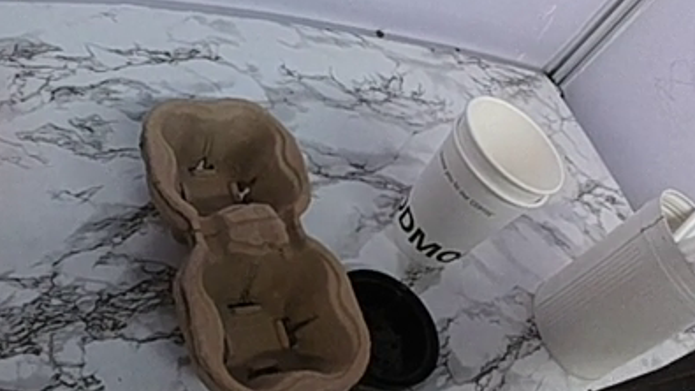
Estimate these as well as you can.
Query: With x increasing rightward, is the step dx from the image centre to the lidless white cup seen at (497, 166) positive? Answer in JSON.
Result: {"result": "yes"}
Query: If the lidless white cup were nudged toward the picture's centre line, which way would it travel, left or right? Answer in JSON.
Result: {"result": "left"}
